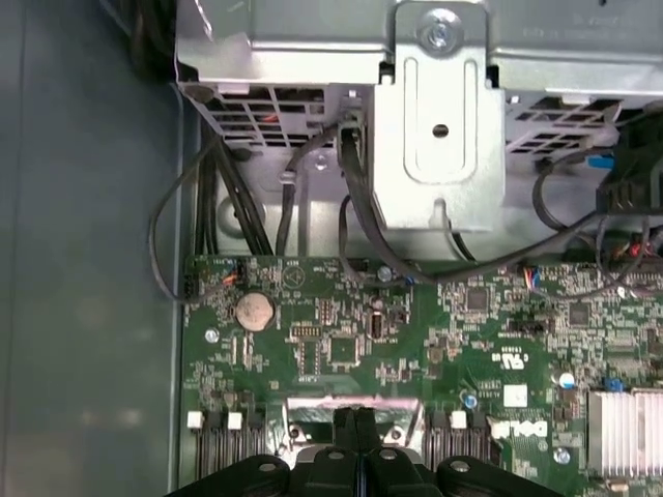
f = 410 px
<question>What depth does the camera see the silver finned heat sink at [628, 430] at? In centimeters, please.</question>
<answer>It's about 22.0 centimeters away.</answer>
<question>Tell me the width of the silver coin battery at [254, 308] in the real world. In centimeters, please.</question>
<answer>Around 2.1 centimeters across.</answer>
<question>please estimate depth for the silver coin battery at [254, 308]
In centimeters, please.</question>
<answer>It's 22.1 centimeters away.</answer>
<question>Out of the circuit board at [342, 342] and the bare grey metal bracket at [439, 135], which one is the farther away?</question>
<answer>The circuit board is further.</answer>
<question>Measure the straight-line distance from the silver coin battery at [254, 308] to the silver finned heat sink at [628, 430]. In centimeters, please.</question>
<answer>My estimate is 21.3 centimeters.</answer>
